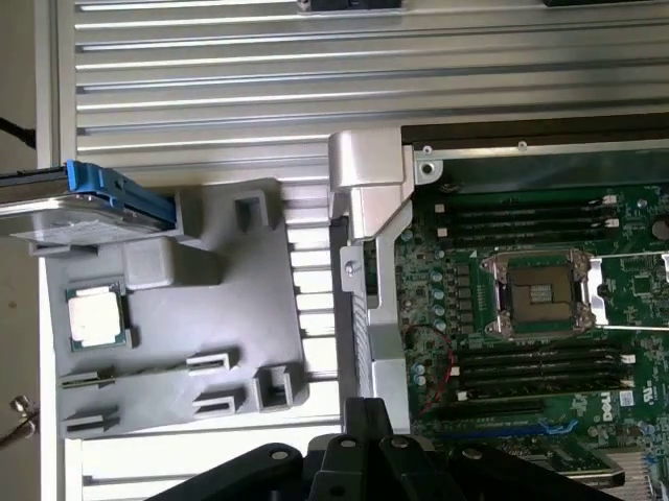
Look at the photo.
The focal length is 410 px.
Looking at the square CPU chip near 98,315 and the disk near 52,208, what sits nearer the lens is the disk.
The real-world distance between the square CPU chip near 98,315 and the disk near 52,208 is approximately 152 mm.
The distance separating the surface at 463,254 and the holder near 210,313 is roughly 229 mm.
